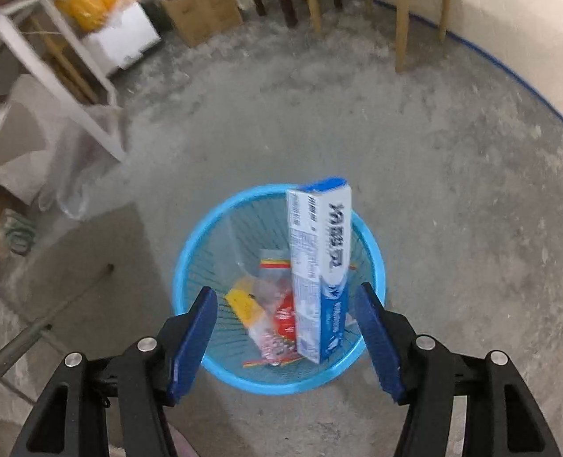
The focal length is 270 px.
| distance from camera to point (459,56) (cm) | 66.0 |
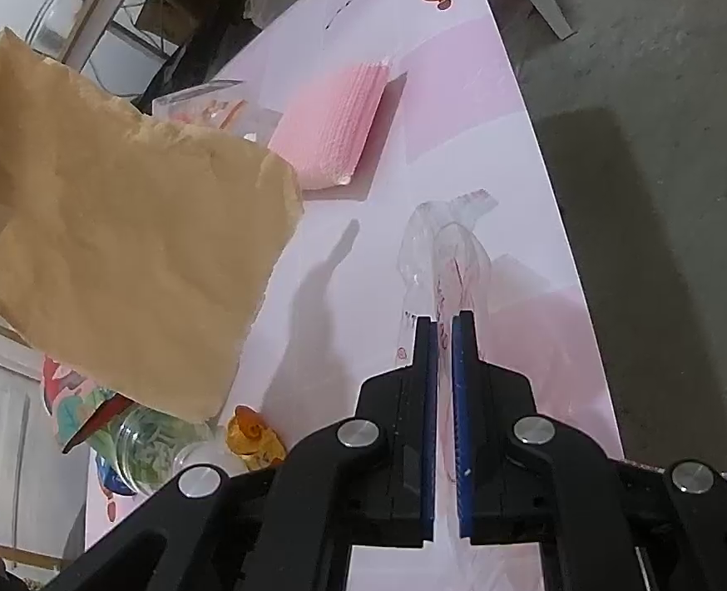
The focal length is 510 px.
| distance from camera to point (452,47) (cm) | 28.8 |
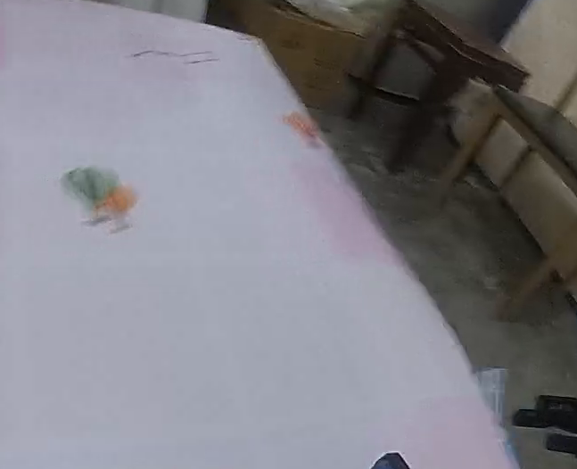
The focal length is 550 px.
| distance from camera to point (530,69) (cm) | 169.0 |
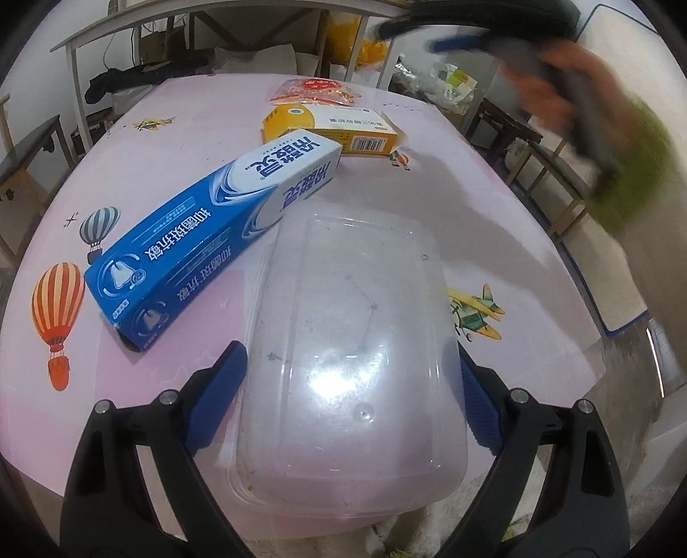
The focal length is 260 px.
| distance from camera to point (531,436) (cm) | 4.7 |
